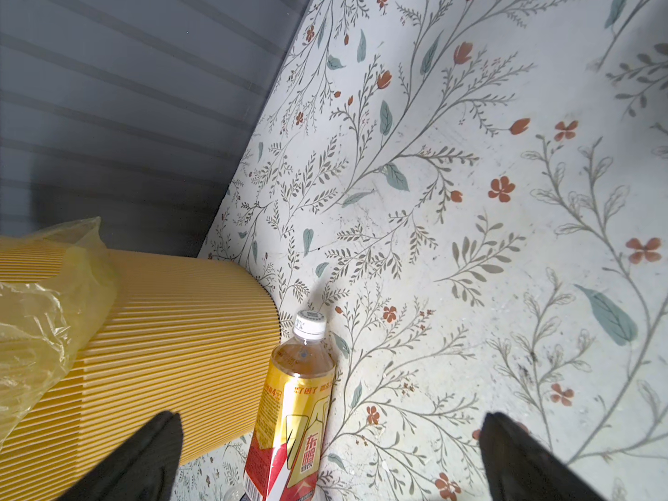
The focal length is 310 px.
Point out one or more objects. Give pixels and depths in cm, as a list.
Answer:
- red-and-yellow bottle (293, 427): 27.9 cm

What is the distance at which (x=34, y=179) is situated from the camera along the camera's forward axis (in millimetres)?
403

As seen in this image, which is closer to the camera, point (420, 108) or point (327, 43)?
point (420, 108)

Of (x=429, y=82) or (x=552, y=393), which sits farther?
(x=429, y=82)

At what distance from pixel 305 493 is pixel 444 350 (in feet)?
0.665

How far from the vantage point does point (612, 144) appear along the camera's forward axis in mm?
173

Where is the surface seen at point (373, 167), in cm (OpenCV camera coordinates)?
(3.7, -7.3, 29.5)

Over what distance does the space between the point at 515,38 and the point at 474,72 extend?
29 mm

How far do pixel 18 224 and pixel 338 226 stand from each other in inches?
18.32

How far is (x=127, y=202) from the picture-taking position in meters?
0.486

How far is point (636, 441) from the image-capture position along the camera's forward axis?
0.161m

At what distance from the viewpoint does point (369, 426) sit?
0.935 ft

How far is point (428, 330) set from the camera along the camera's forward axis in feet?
0.810

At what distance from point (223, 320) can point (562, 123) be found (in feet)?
1.090

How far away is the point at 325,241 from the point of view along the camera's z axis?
339mm

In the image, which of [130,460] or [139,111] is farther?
[139,111]

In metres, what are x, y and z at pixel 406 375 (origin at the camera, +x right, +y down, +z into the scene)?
(0.061, 0.099, 0.260)

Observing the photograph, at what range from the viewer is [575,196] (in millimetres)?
183
